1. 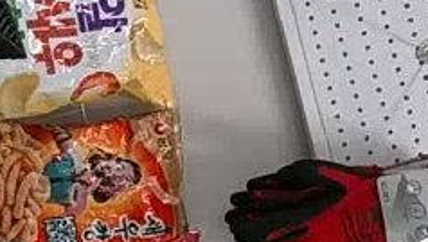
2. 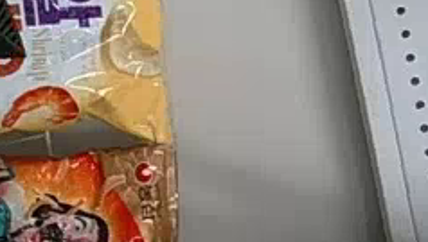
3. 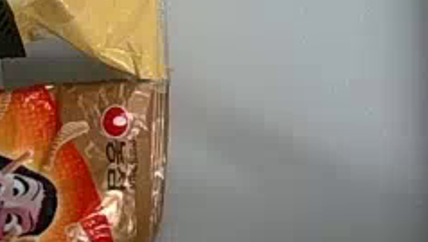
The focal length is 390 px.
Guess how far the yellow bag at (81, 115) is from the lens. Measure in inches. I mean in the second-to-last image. ~10.5 in
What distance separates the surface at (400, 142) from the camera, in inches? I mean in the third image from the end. ~18.0 in
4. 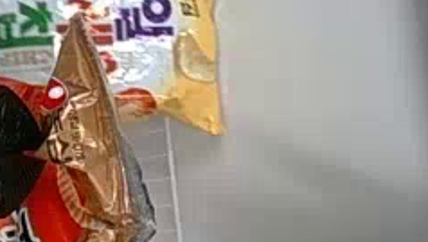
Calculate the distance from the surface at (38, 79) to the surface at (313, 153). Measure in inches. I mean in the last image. ~9.4 in
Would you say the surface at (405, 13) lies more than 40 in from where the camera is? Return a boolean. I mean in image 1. false
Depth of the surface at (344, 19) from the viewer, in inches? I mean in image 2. ~11.5 in
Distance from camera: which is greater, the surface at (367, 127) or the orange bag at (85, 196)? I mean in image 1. the surface at (367, 127)
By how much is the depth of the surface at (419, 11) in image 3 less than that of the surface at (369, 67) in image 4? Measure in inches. 5.1 in
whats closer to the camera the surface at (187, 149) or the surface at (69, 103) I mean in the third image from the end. the surface at (69, 103)
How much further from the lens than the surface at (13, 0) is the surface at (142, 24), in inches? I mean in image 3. ~1.2 in
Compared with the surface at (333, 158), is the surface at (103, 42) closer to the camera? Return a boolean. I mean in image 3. true
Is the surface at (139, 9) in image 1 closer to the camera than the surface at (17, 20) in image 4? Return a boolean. false
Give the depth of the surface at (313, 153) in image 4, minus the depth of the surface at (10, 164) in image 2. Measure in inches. 2.6 in
